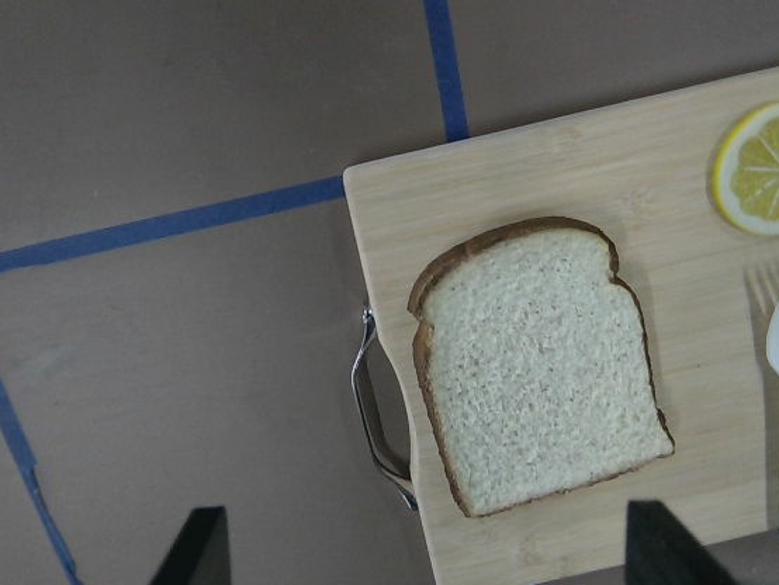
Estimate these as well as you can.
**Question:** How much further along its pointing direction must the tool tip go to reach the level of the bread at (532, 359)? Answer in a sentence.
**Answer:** Along the gripper's pointing direction, the bread at (532, 359) lies ahead of the fingertips by 14.7 cm.

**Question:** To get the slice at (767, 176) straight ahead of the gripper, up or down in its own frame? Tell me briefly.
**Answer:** You'd move up.

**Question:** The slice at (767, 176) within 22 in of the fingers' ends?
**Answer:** yes

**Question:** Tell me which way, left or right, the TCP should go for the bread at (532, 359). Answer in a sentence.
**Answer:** In the photo, the bread at (532, 359) is found to the right of the gripper.

